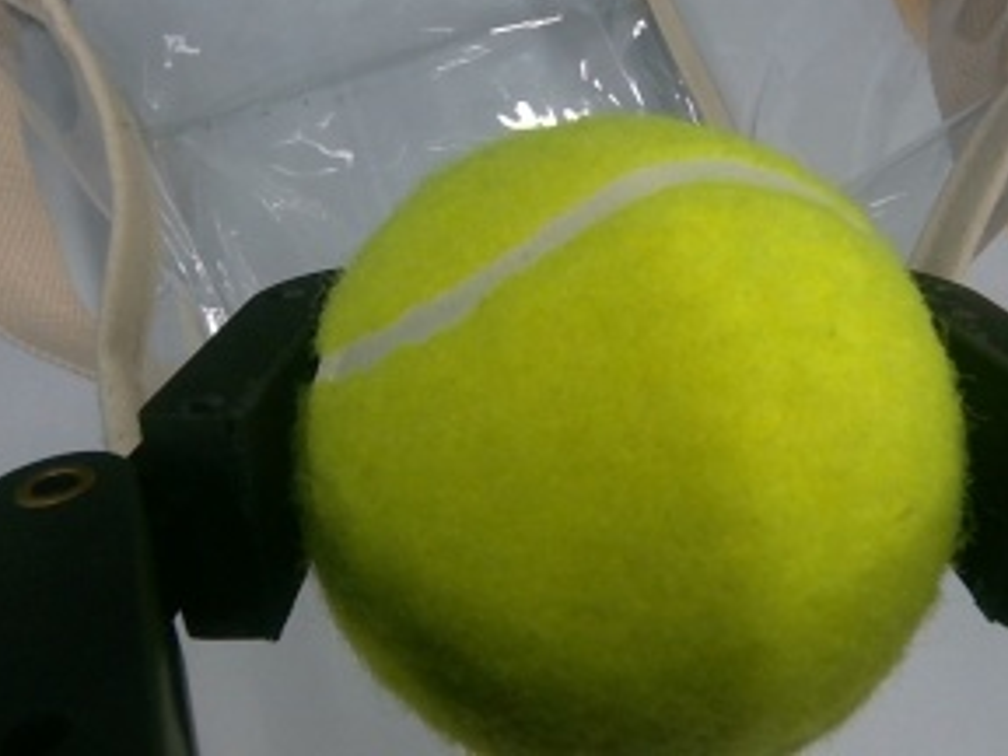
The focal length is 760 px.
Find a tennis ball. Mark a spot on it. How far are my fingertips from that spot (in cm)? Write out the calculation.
Where the fingertips would meet: pixel (611, 394), depth ≈ 11.2 cm
Tennis ball: pixel (631, 432), depth ≈ 6.5 cm
Ahead = object depth − fingertip depth = 6.5 − 11.2 = -4.7 cm
Right of the fingertips ≈ -0.2 cm
Down from the fingertips ≈ 0.0 cm
Distance = √(ahead² + right² + down²) = √((-4.7)² + (-0.2)² + 0.0²) = 4.7 cm
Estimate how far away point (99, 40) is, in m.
0.350
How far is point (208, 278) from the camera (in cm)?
32.2
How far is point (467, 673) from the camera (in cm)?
6.8
